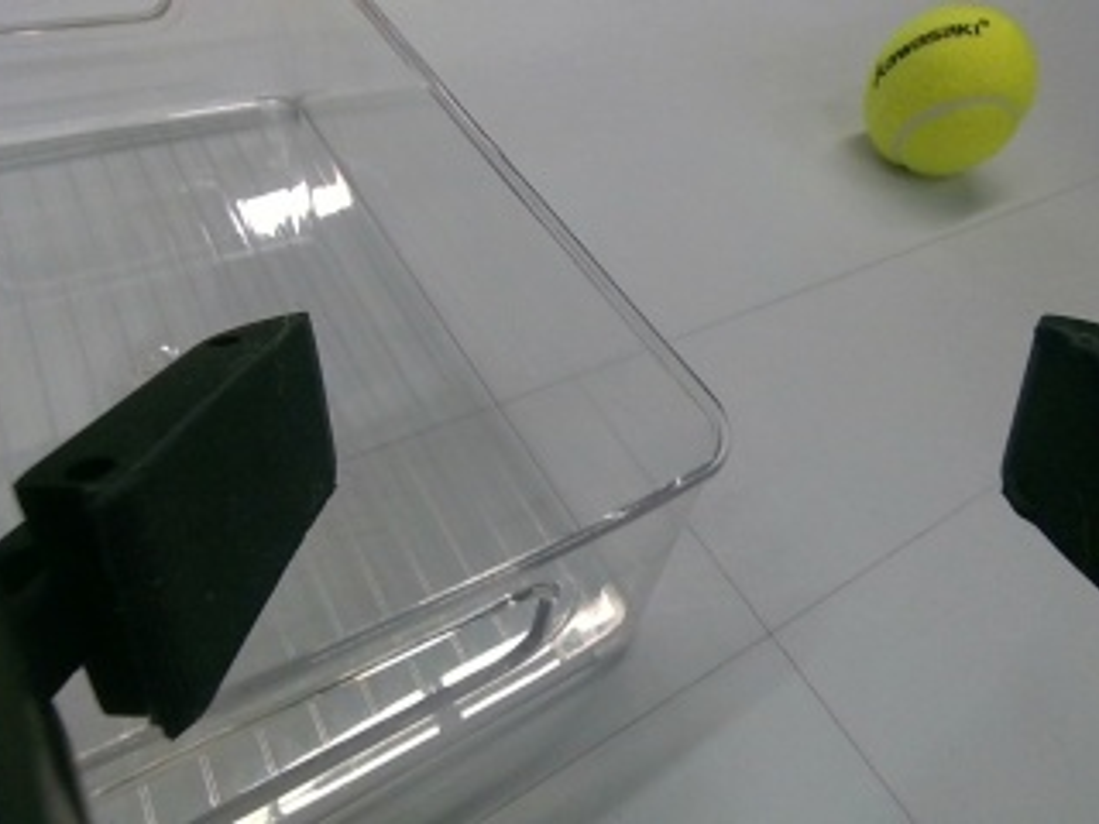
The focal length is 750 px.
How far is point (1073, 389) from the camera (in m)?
0.081
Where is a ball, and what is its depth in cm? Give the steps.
Location: (946, 90)
Edge pixels: (883, 47), (1014, 129)
Size in the image = √((1014 - 883)² + (129 - 47)²) = 155 px
Physical size ≈ 6.2 cm
Distance = focal length · physical size / size in the image = 750 · 6.2 / 155 = 30.0 cm
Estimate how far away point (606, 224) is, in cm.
27.3
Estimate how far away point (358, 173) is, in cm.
26.8
